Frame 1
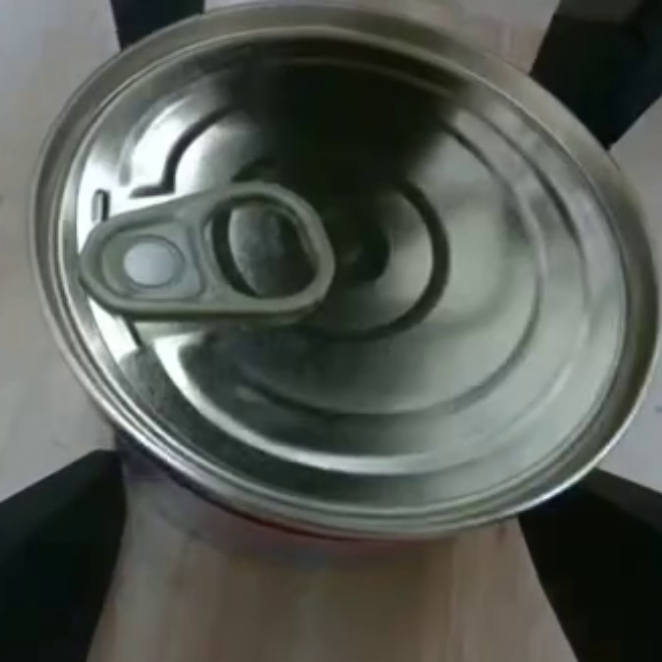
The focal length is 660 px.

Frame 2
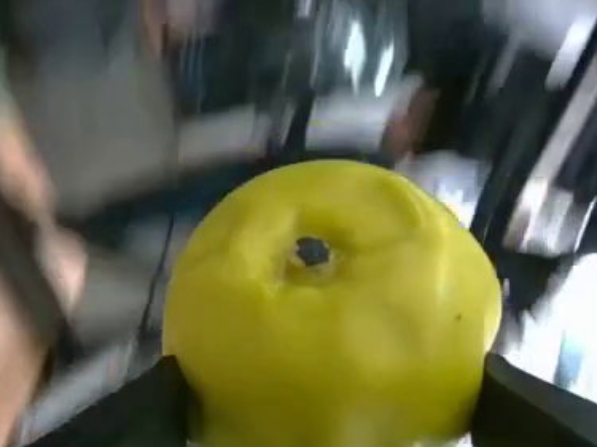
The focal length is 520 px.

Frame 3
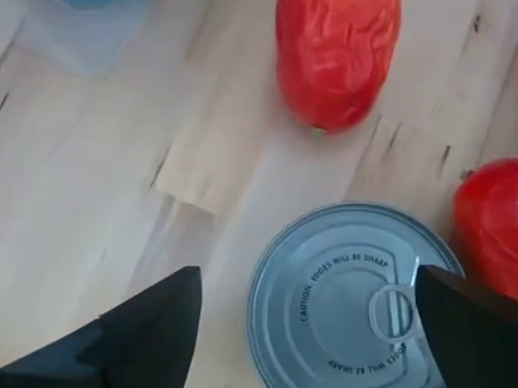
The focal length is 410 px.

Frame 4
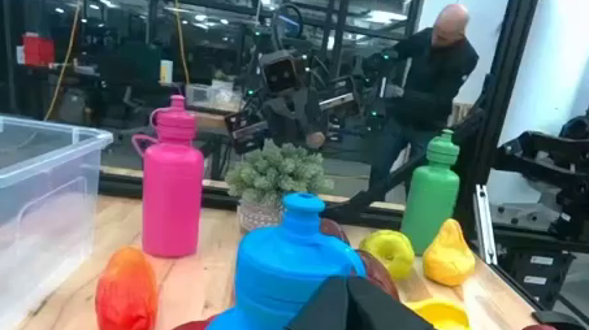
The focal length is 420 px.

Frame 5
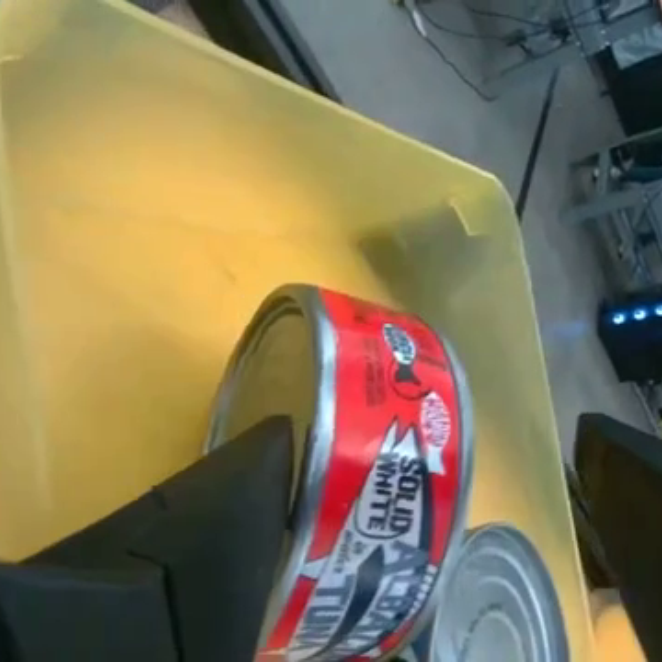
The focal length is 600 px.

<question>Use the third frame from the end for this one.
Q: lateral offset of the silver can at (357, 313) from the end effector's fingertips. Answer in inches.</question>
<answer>Right by 0.8 inches</answer>
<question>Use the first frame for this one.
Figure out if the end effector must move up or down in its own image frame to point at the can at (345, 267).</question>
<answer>Up</answer>
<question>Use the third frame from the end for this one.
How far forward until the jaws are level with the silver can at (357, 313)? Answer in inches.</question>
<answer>1.4 inches</answer>
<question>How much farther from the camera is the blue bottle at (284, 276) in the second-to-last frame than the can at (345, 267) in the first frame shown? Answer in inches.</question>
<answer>1.3 inches</answer>
